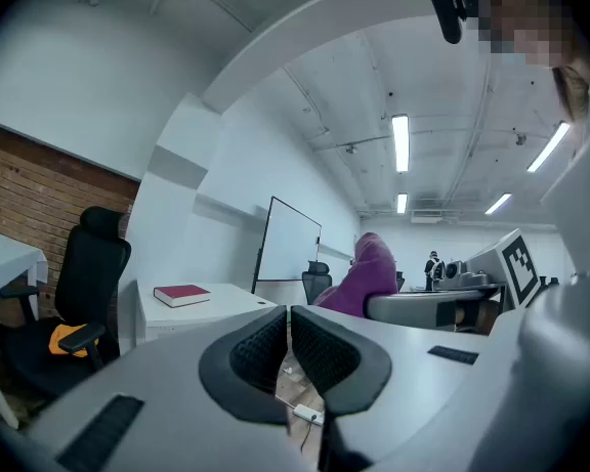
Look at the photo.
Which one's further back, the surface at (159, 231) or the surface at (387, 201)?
I'd go with the surface at (387, 201).

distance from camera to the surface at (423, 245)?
It's 4.07 m away.

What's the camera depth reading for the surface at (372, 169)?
Depth: 3.14 m.

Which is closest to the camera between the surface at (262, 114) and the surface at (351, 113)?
The surface at (262, 114) is closer to the camera.

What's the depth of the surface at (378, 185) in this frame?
Around 3.67 m.

